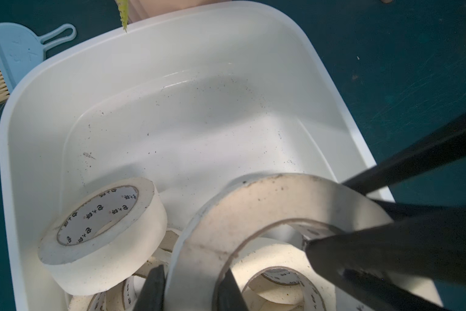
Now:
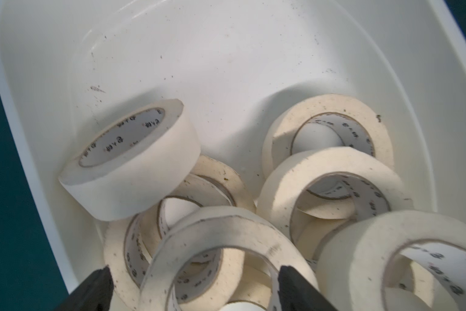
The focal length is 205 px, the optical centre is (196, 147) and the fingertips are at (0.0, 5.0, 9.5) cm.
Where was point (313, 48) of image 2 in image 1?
[277, 141]
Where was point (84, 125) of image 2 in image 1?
[71, 187]
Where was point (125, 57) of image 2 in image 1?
[117, 131]
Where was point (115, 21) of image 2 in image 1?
[112, 102]
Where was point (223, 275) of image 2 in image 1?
out of view
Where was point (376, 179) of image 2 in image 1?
[313, 276]
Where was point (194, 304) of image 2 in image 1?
out of view
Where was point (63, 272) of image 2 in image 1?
out of view
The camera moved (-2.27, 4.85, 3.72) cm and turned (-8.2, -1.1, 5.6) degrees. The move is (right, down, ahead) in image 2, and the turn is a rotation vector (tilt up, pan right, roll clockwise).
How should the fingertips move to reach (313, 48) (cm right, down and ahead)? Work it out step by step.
Same point in image 1: (277, 141)
Lens distortion: small, but non-square pixels can throw off triangulation
Depth ≈ 23.5 cm
Right of the camera ≈ 13.4 cm
Down from the camera ≈ -10.6 cm
From the fingertips = (right, down, depth) - fingertips = (13.4, -10.6, 23.5) - (0.0, 5.0, 9.5) = (13.4, -15.6, 14.0) cm
Between the fingers? no
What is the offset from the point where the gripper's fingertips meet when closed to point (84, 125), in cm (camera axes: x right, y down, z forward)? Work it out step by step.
Same point in image 1: (71, 187)
Lens distortion: small, but non-square pixels can throw off triangulation
Depth ≈ 22.7 cm
Right of the camera = (x - centre x) · depth / focal length = (84 - 196) · 22.7 / 205 = -12.4 cm
Down from the camera = (y - centre y) · depth / focal length = (125 - 147) · 22.7 / 205 = -2.4 cm
From the fingertips = (right, down, depth) - fingertips = (-12.4, -2.4, 22.7) - (0.0, 5.0, 9.5) = (-12.4, -7.4, 13.2) cm
Between the fingers? no
